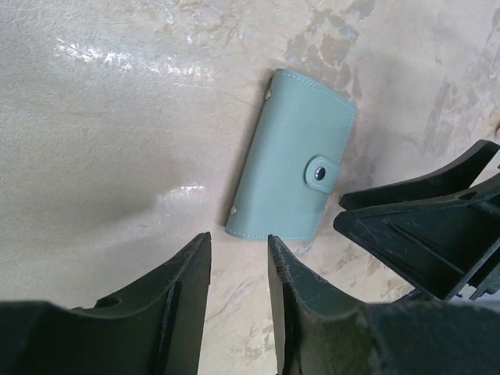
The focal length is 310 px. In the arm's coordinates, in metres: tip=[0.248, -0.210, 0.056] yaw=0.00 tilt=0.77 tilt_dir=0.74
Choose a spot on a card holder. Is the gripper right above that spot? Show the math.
Card holder: at (292, 164)
Going straight down, the gripper lands at: (196, 209)
Gap right in the picture ~ 0.058 m
Gap up in the picture ~ 0.023 m
Picture right, in the arm's axes = (cos(yaw), sin(yaw)) = (cos(0.00), sin(0.00)) = (1.000, 0.000)
Picture up, in the arm's axes = (-sin(yaw), cos(yaw)) = (0.000, 1.000)
Move = gap right * picture right + gap up * picture up = 0.058 * (1.000, 0.000) + 0.023 * (0.000, 1.000) = (0.058, 0.023) m
New position = tip + move = (0.248, -0.210) + (0.058, 0.023) = (0.306, -0.187) m
Length of the move = sqrt(0.058**2 + 0.023**2) = 0.062 m
Lined up (within 0.02 m)? 0.062 >= 0.02, so no
